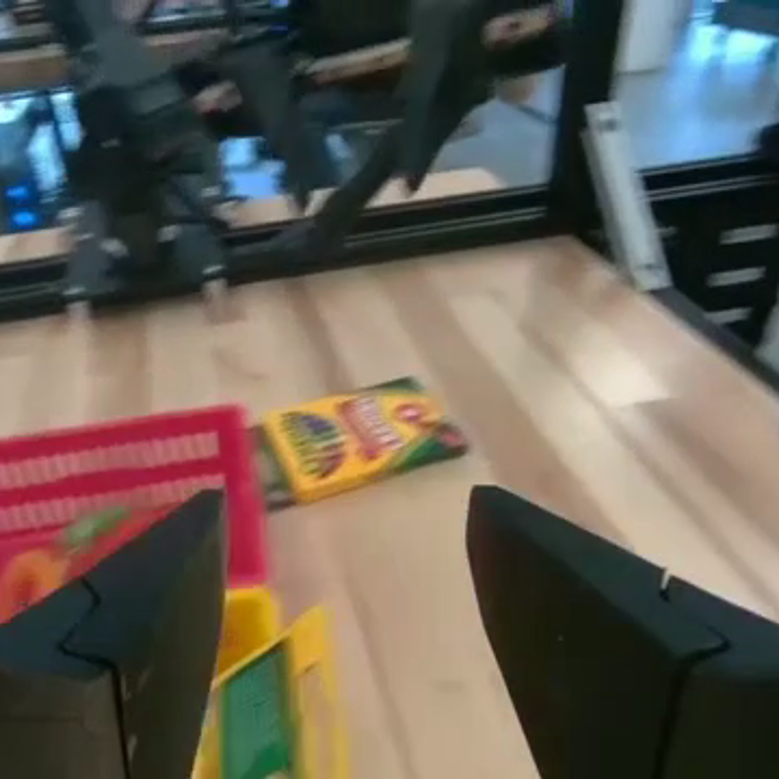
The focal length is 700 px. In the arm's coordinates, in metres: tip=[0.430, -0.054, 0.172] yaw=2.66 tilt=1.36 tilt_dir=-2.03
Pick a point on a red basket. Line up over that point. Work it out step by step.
Red basket: pixel (7, 490)
Spot straight below the gripper: below the picture
Error right in the picture ≈ -0.168 m
Error up in the picture ≈ 0.187 m
Picture right, in the arm's axes = (cos(yaw), sin(yaw)) = (cos(2.66), sin(2.66)) = (-0.886, 0.463)
Picture up, in the arm's axes = (-sin(yaw), cos(yaw)) = (-0.463, -0.886)
Move = error right · picture right + error up · picture up = -0.168 · (-0.886, 0.463) + 0.187 · (-0.463, -0.886) = (0.062, -0.243) m
Target = tip + move = (0.430, -0.054) + (0.062, -0.243) = (0.492, -0.297) m
Length of the move = √(0.062² + (-0.243)²) = 0.251 m
Already lined up (within 0.02 m)? 0.251 ≥ 0.02, so no
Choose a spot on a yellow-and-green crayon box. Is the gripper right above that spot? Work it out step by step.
Yellow-and-green crayon box: pixel (347, 440)
Spot straight below the gripper: below the picture
Error right in the picture ≈ 0.004 m
Error up in the picture ≈ 0.234 m
Picture right, in the arm's axes = (cos(yaw), sin(yaw)) = (cos(2.66), sin(2.66)) = (-0.886, 0.463)
Picture up, in the arm's axes = (-sin(yaw), cos(yaw)) = (-0.463, -0.886)
Move = error right · picture right + error up · picture up = 0.004 · (-0.886, 0.463) + 0.234 · (-0.463, -0.886) = (-0.112, -0.205) m
Target = tip + move = (0.430, -0.054) + (-0.112, -0.205) = (0.318, -0.259) m
Length of the move = √((-0.112)² + (-0.205)²) = 0.234 m
Lined up (within 0.02 m)? 0.234 ≥ 0.02, so no
